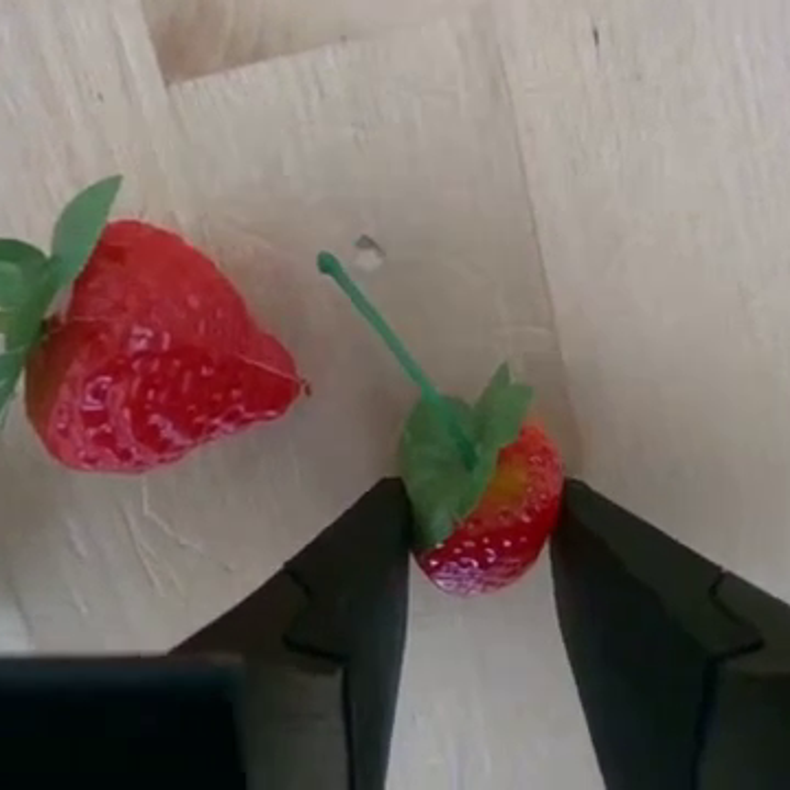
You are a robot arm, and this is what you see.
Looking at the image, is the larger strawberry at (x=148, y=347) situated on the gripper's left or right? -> I'd say left.
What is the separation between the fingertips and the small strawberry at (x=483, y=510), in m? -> 0.017m in a straight line.
